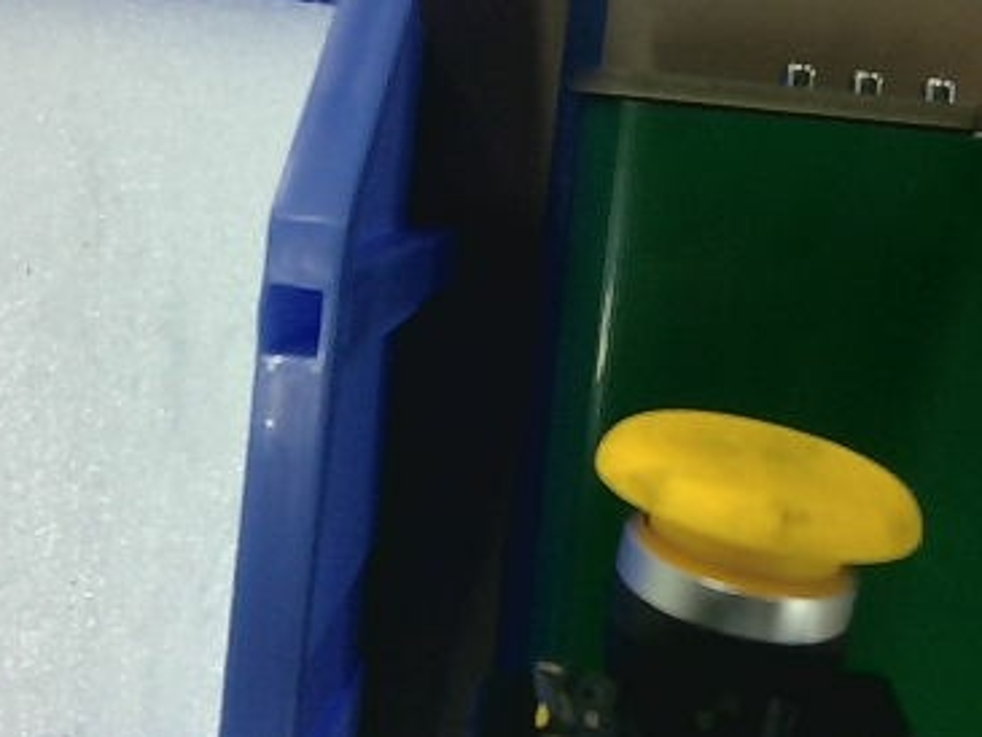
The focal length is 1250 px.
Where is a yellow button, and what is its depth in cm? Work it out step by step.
Location: (754, 501)
Edges: (598, 457), (910, 551)
Span in pixels = √((910 - 598)² + (551 - 457)²) = 326 px
True span ≈ 3.7 cm
Depth = focal length × true span / span in pixels = 1250 × 3.7 / 326 = 14.2 cm
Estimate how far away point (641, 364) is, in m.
0.255
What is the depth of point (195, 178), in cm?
29.4
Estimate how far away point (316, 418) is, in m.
0.190
